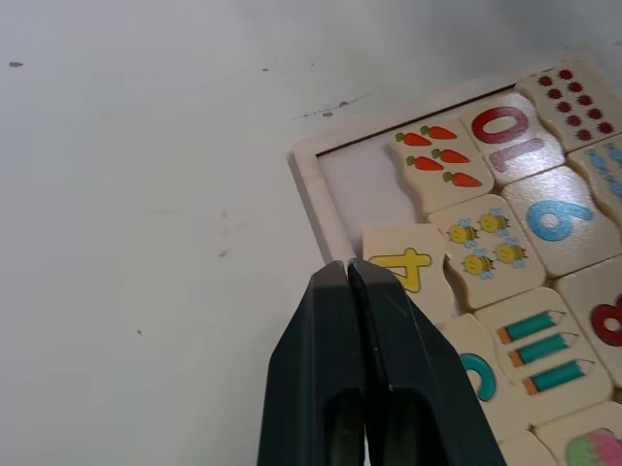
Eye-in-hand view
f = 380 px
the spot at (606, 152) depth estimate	14 cm
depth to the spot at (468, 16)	17 cm
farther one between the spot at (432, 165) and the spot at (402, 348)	the spot at (432, 165)
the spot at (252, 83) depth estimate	17 cm
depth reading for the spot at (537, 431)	11 cm
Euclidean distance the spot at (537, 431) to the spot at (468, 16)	17 cm
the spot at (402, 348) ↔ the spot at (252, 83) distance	14 cm
